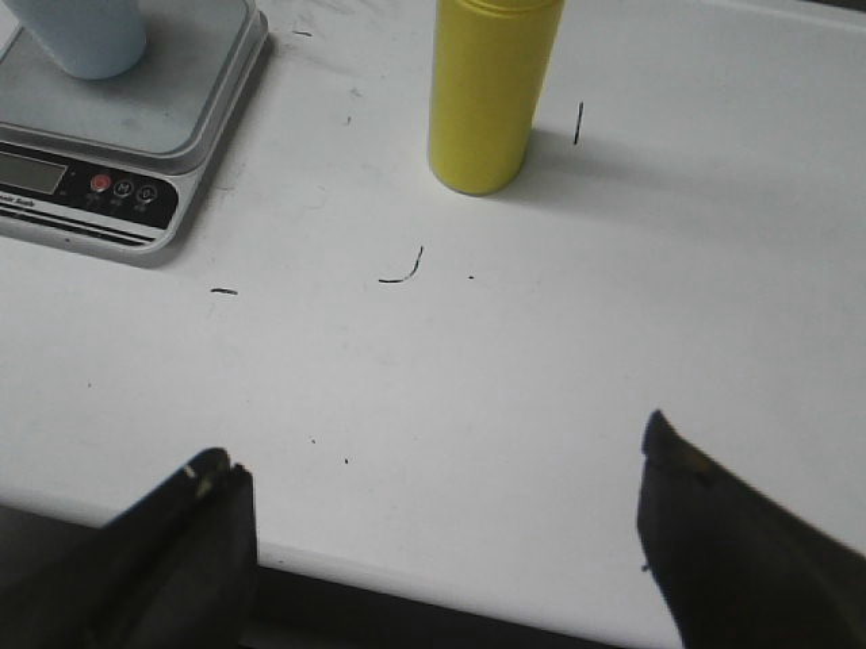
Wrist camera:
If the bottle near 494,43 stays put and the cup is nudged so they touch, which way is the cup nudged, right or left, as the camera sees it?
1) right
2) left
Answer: 1)
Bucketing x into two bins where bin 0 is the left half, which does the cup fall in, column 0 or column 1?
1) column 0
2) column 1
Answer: 1)
